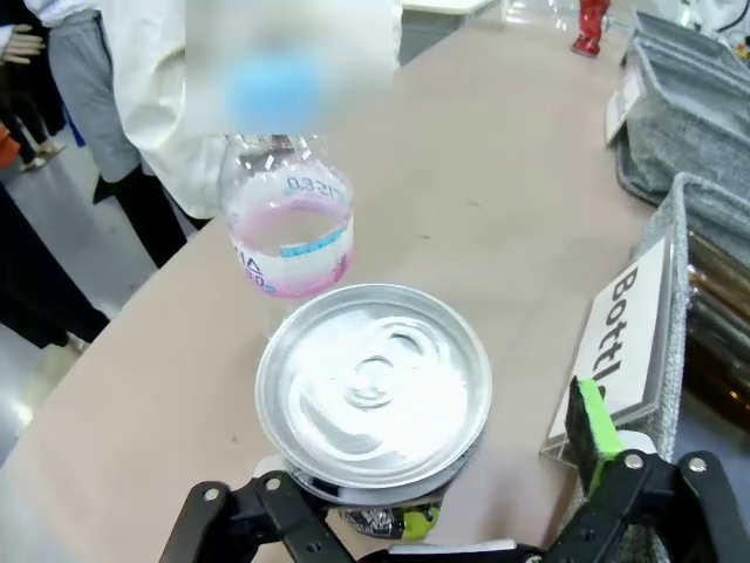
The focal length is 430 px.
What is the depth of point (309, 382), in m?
0.110
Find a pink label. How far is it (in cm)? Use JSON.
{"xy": [290, 222], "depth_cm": 15.8}
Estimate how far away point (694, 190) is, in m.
0.245
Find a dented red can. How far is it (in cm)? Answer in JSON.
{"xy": [591, 26], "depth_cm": 56.5}
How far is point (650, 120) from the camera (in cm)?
29.6
